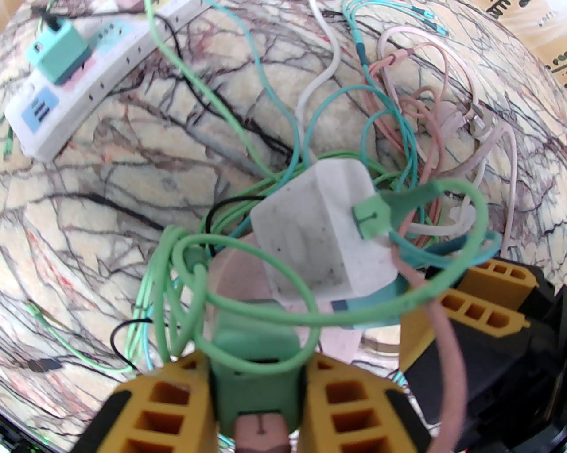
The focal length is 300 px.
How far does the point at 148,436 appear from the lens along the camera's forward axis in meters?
0.045

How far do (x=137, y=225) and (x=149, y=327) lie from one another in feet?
0.242

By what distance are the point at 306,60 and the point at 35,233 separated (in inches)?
10.58

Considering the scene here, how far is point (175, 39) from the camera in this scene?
213mm

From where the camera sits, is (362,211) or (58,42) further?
(58,42)

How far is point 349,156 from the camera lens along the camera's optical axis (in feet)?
0.685

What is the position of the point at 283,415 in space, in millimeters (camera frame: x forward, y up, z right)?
(70, -56, 7)

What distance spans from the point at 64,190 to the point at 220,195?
0.130m

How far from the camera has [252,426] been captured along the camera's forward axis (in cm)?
6.5

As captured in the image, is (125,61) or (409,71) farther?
(409,71)

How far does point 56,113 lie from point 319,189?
7.85 inches

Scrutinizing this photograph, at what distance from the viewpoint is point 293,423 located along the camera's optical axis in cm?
7.0

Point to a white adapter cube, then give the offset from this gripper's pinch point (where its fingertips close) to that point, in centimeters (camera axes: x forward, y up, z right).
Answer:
(324, 235), offset (2.1, 3.9, 3.0)

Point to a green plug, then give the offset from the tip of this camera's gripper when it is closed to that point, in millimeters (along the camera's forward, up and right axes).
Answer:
(254, 354), offset (-17, 8, 4)

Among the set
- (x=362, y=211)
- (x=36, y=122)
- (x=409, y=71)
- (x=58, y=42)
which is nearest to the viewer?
(x=362, y=211)

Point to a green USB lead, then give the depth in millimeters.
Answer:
(371, 214), 109 millimeters

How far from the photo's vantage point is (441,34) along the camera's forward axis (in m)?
0.233

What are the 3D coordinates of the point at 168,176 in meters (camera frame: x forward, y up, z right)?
(0.202, 0.030, -0.064)

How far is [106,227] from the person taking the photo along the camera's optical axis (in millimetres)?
197

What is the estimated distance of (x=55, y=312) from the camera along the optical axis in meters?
0.187
